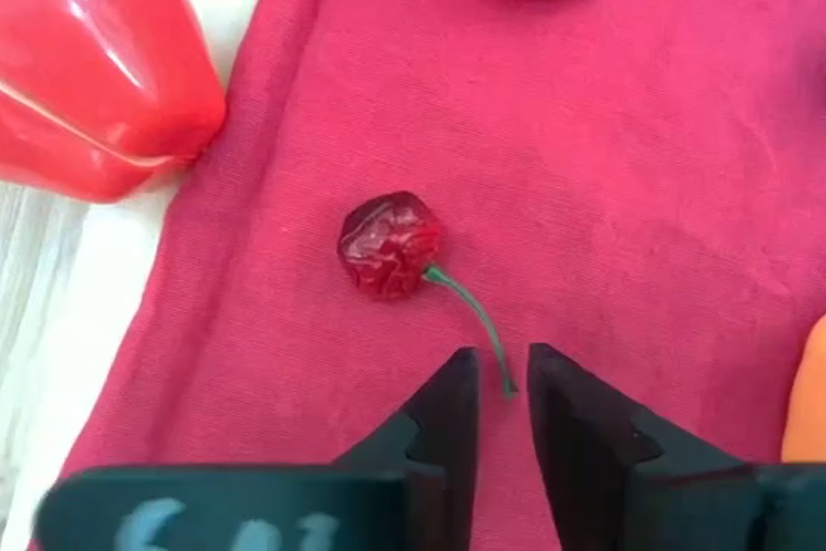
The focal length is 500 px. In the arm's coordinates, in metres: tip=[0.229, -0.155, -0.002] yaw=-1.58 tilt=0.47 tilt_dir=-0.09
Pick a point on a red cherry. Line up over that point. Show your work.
Red cherry: pixel (392, 244)
Spot straight below the gripper: (495, 365)
Error right in the picture ≈ -0.024 m
Error up in the picture ≈ 0.027 m
Picture right, in the arm's axes = (cos(yaw), sin(yaw)) = (cos(-1.58), sin(-1.58)) = (-0.009, -1.000)
Picture up, in the arm's axes = (-sin(yaw), cos(yaw)) = (1.000, -0.009)
Move = error right × picture right + error up × picture up = -0.024 × (-0.009, -1.000) + 0.027 × (1.000, -0.009) = (0.027, 0.024) m
New position = tip + move = (0.229, -0.155) + (0.027, 0.024) = (0.256, -0.131) m
Distance to move = √(0.027² + 0.024²) = 0.036 m
Already lined up (within 0.02 m)? 0.036 ≥ 0.02, so no
